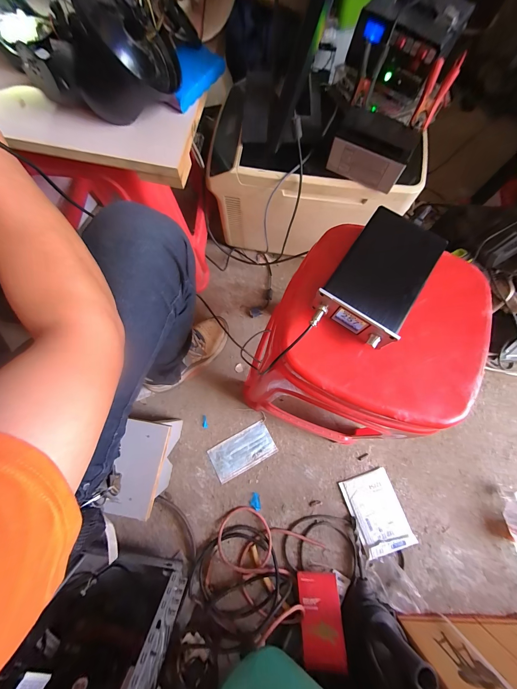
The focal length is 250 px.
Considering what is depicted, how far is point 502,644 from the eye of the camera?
0.519 meters

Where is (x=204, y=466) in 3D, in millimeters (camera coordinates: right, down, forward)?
(-146, 327, 666)

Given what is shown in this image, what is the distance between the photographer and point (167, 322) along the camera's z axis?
34.4 centimetres

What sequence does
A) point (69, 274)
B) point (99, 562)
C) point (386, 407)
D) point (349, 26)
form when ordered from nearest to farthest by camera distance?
1. point (69, 274)
2. point (386, 407)
3. point (99, 562)
4. point (349, 26)

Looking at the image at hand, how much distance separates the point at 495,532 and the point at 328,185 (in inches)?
37.59

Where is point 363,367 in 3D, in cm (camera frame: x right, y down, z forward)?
(13.3, 2.9, 31.5)

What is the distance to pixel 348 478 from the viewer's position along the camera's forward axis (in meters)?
0.660

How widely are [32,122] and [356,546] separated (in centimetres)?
101.6

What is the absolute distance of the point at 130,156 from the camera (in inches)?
13.74

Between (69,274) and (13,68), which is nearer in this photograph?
(69,274)

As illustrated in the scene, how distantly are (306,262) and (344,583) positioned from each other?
2.416 ft

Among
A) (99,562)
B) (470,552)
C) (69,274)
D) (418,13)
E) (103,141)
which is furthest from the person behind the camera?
(470,552)

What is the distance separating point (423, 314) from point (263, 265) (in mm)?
568

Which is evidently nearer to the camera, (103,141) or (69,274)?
(69,274)

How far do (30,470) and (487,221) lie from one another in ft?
2.995

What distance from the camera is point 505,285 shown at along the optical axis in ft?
2.054

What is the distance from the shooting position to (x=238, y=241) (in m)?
0.788

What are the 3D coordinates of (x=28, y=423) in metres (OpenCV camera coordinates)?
(-0.150, 0.051, 0.162)

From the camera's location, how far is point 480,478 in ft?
2.200

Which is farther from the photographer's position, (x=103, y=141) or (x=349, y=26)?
(x=349, y=26)

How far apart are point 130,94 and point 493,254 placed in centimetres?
78.1

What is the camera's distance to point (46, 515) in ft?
0.475

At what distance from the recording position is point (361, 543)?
1.997ft
